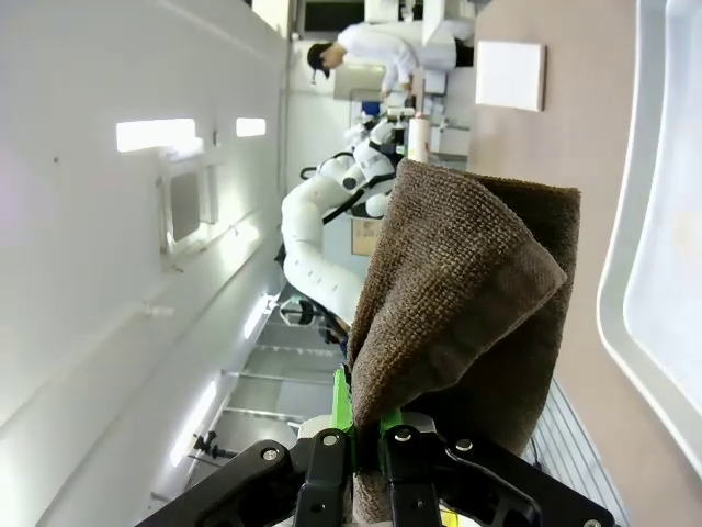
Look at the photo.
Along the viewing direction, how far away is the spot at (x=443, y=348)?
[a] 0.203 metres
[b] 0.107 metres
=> [b] 0.107 metres
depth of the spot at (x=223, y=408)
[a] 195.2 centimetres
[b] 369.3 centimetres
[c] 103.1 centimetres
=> [b] 369.3 centimetres
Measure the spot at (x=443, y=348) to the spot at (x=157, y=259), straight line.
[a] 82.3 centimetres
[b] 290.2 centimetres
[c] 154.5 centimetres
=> [b] 290.2 centimetres
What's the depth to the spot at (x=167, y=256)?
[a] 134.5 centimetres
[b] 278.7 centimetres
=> [b] 278.7 centimetres
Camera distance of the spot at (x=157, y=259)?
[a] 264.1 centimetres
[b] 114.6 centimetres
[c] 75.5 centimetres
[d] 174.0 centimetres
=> [a] 264.1 centimetres
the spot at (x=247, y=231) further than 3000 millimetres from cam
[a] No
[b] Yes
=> [b] Yes
